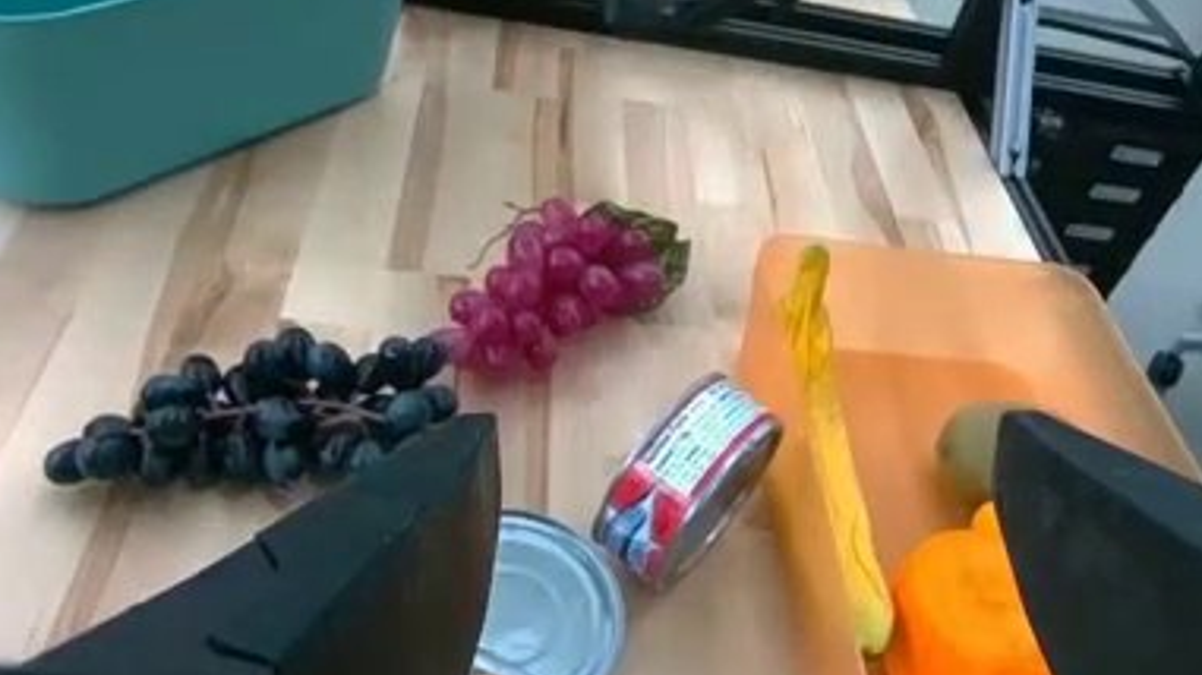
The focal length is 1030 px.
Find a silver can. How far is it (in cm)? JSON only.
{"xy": [686, 484], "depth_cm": 37.7}
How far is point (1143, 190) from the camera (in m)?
0.885
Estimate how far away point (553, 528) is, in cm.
39.5
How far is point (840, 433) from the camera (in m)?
0.444
